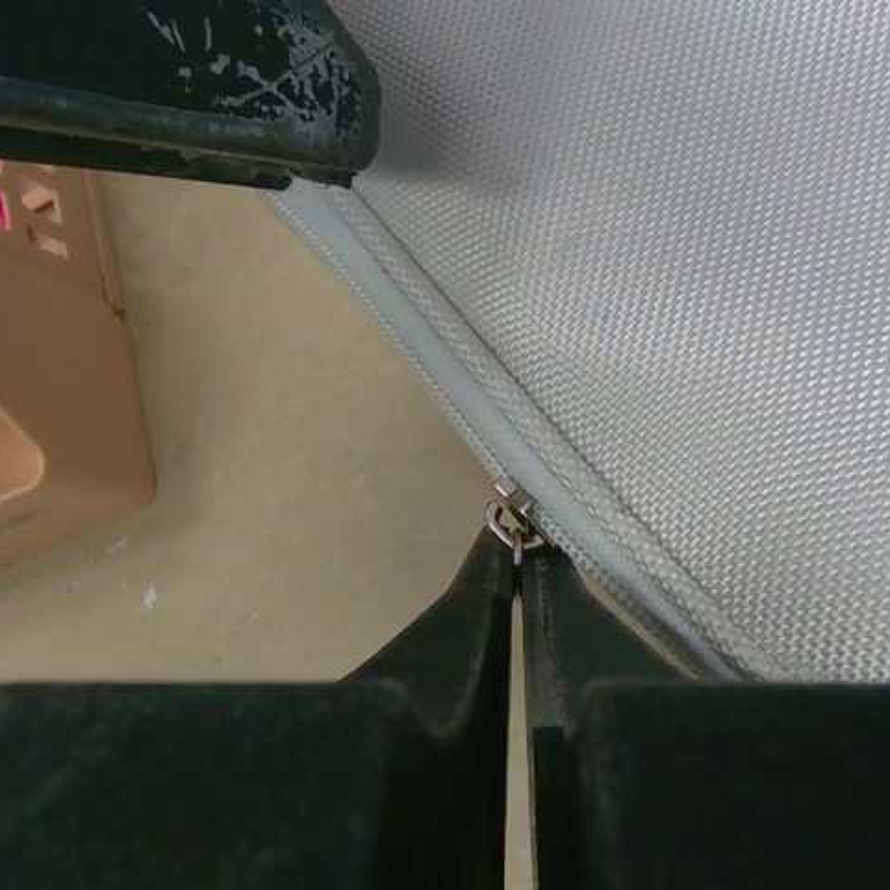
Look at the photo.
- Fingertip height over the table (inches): 2.5
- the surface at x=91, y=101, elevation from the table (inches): 5.9
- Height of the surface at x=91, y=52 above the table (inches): 6.0
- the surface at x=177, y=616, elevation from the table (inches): 0.0
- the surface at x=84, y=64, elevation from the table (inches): 6.0
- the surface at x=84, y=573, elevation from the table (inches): 0.0
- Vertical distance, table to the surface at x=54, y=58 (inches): 6.1
